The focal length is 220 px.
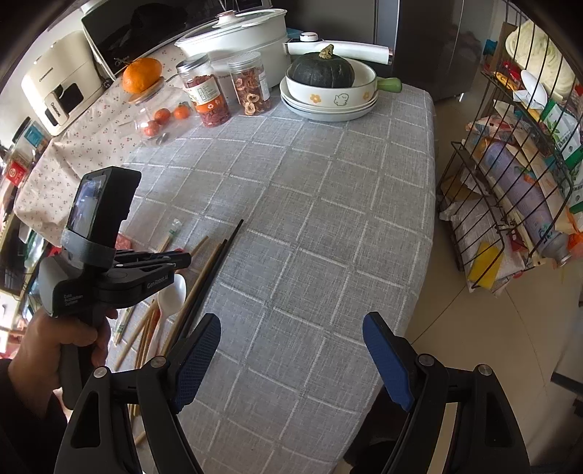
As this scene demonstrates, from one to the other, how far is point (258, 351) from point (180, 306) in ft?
0.38

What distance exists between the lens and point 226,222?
282 mm

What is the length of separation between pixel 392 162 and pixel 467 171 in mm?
253

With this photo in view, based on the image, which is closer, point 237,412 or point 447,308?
point 237,412

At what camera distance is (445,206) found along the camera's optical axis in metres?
0.45

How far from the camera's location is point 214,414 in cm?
20.2

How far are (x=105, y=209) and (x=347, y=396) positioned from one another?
0.27 meters

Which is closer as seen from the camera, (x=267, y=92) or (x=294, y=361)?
(x=294, y=361)

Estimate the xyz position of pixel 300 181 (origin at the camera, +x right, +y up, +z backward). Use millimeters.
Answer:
(10, 100, -288)

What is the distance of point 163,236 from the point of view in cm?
28.7

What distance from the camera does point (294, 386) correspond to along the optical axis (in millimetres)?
207

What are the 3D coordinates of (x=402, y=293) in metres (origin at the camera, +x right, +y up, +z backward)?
(0.120, -0.040, -0.225)

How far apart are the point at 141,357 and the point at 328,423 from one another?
24.9 centimetres

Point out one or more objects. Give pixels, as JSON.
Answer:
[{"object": "dark sleeve", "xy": [22, 419]}]

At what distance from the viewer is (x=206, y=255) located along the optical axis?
0.883 ft

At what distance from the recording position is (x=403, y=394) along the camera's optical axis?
63 millimetres

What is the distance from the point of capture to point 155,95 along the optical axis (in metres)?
0.28

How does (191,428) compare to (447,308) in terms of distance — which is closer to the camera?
(191,428)
